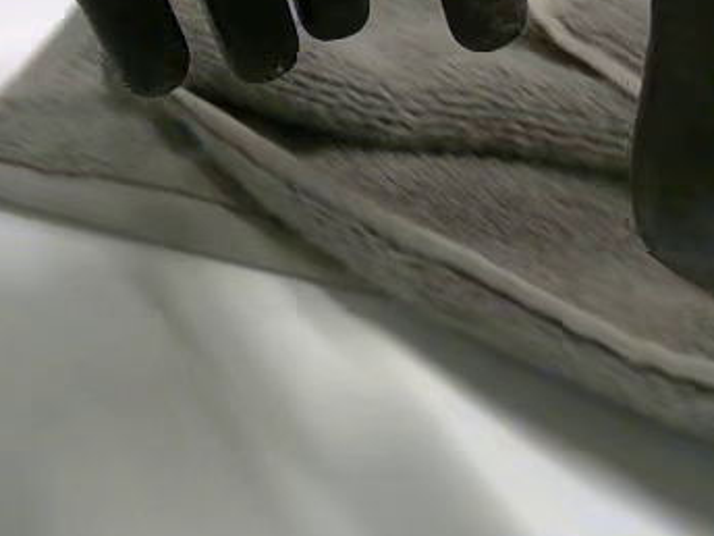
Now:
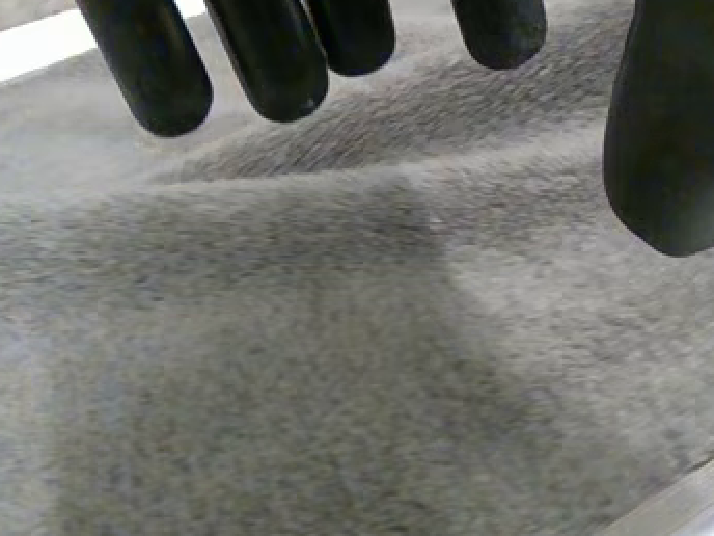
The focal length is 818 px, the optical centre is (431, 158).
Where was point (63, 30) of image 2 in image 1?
out of view
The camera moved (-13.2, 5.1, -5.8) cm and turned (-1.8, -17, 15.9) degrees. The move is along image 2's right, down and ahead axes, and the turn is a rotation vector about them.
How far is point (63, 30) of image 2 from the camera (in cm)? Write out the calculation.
Match in image 1: out of view, so can't triangulate
Depth ≈ 59.3 cm
